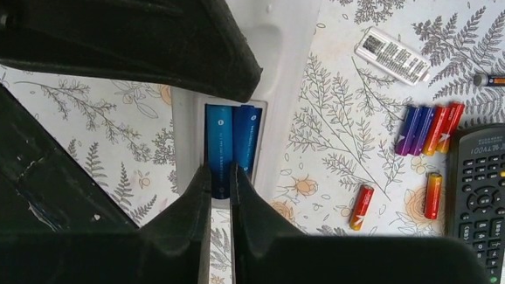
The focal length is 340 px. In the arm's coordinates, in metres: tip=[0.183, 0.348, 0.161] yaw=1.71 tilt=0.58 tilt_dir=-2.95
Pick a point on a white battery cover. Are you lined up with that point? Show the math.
White battery cover: at (392, 55)
Going straight down, the gripper lands at: (222, 173)
Offset right in the picture ~ 0.127 m
Offset up in the picture ~ 0.040 m
Picture right, in the arm's axes = (cos(yaw), sin(yaw)) = (cos(1.71), sin(1.71)) = (-0.139, 0.990)
Picture up, in the arm's axes = (-sin(yaw), cos(yaw)) = (-0.990, -0.139)
Move = offset right * picture right + offset up * picture up = 0.127 * (-0.139, 0.990) + 0.040 * (-0.990, -0.139) = (-0.057, 0.120) m
Target = tip + move = (0.183, 0.348) + (-0.057, 0.120) = (0.126, 0.468) m
Distance to move = sqrt((-0.057)**2 + 0.120**2) = 0.133 m
Lined up (within 0.02 m)? 0.133 >= 0.02, so no
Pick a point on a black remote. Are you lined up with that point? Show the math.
Black remote: at (479, 196)
Going straight down, the gripper lands at: (222, 173)
Offset right in the picture ~ 0.209 m
Offset up in the picture ~ -0.075 m
Picture right, in the arm's axes = (cos(yaw), sin(yaw)) = (cos(1.71), sin(1.71)) = (-0.139, 0.990)
Picture up, in the arm's axes = (-sin(yaw), cos(yaw)) = (-0.990, -0.139)
Move = offset right * picture right + offset up * picture up = 0.209 * (-0.139, 0.990) + (-0.075) * (-0.990, -0.139) = (0.045, 0.217) m
Target = tip + move = (0.183, 0.348) + (0.045, 0.217) = (0.228, 0.565) m
Distance to move = sqrt(0.045**2 + 0.217**2) = 0.222 m
Lined up (within 0.02 m)? 0.222 >= 0.02, so no
